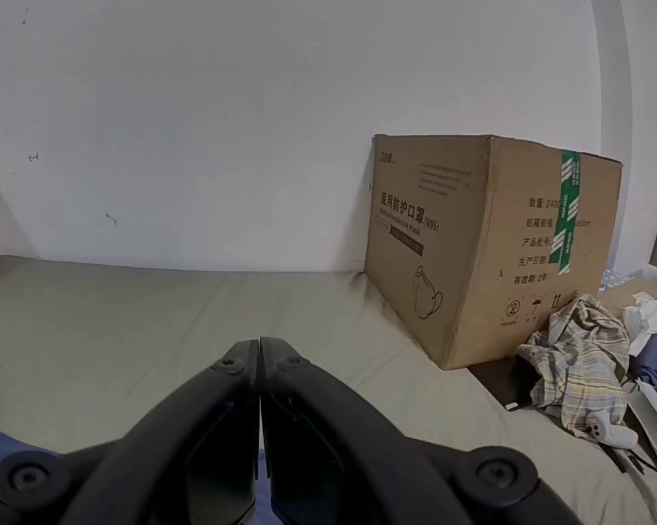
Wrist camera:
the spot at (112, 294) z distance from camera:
81.8 centimeters
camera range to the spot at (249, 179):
103.7 centimeters
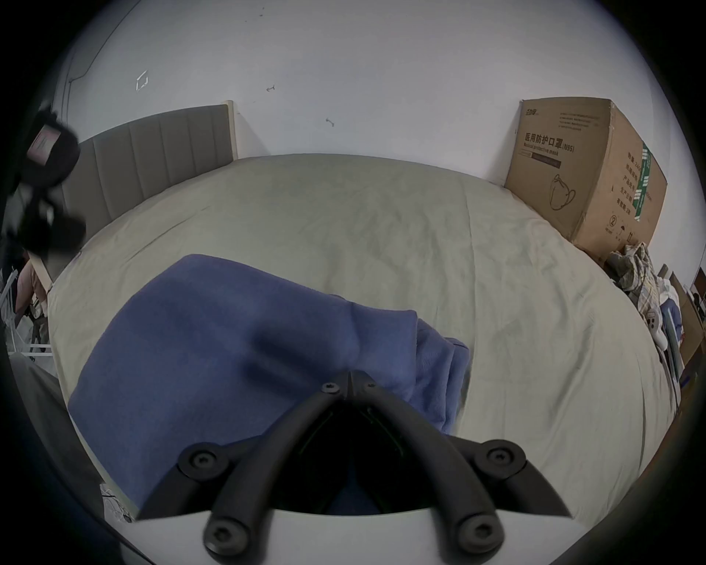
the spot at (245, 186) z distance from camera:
44.6 centimeters
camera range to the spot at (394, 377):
11.0 centimeters
